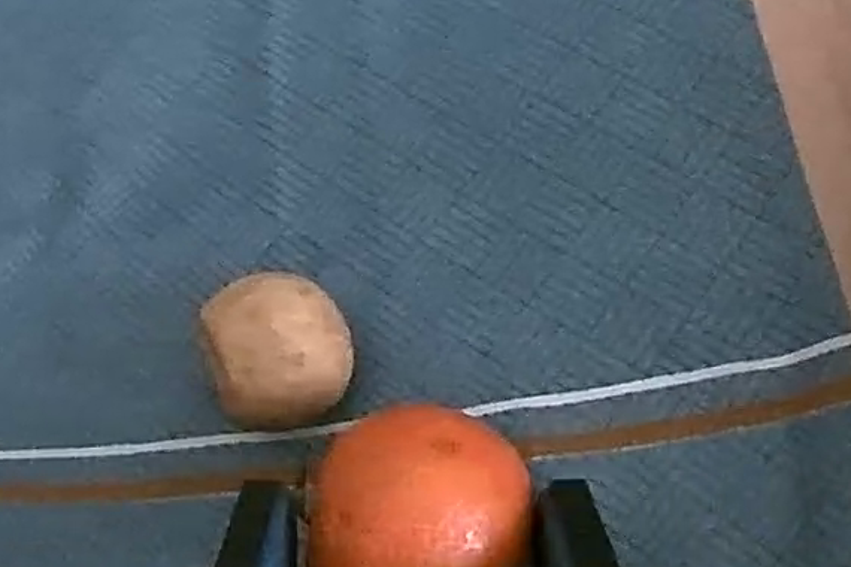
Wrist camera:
Q1. From the viewpoint of someone looking back toward the camera, is the orange seen at 421,502 right of the small brown fruit seen at 272,333?
A1. no

Q2. Going left to right through the image, is the orange seen at 421,502 the first of the orange seen at 421,502 and the small brown fruit seen at 272,333 you would count?
A2. no

